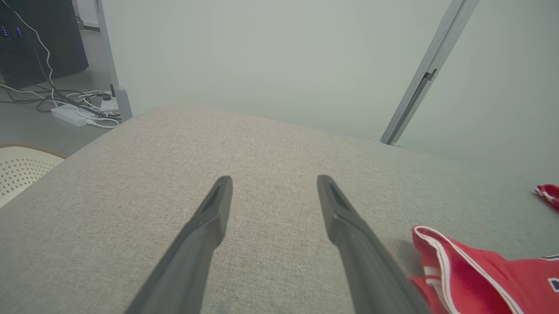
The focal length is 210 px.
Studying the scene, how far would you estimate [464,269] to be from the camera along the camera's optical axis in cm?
18.7

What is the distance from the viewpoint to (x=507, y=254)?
0.254m

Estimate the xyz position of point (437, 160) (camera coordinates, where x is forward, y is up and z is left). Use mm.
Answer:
(447, -16, -334)

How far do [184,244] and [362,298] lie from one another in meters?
0.056

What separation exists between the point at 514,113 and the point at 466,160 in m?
0.209

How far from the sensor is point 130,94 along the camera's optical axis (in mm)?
785

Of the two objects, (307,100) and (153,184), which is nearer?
(153,184)

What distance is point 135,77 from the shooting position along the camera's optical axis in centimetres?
74.0

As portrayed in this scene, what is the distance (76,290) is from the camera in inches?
6.80

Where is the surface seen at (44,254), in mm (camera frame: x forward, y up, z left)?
(189, -96, 220)

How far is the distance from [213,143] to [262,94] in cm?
41.5

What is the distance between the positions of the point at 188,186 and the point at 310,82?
538 mm

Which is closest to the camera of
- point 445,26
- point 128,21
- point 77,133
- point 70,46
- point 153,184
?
point 153,184

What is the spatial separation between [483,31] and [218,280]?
838 mm

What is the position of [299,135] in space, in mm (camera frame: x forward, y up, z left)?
(426, 33, -41)

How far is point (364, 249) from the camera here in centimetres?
6.5

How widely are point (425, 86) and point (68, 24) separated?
2025mm

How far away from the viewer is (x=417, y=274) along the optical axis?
216 millimetres

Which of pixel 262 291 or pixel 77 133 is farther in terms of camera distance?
pixel 77 133

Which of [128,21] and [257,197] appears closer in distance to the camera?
[257,197]

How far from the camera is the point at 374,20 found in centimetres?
57.0

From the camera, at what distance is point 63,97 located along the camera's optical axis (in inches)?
47.13

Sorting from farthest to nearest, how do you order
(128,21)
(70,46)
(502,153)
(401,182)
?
(70,46), (502,153), (128,21), (401,182)
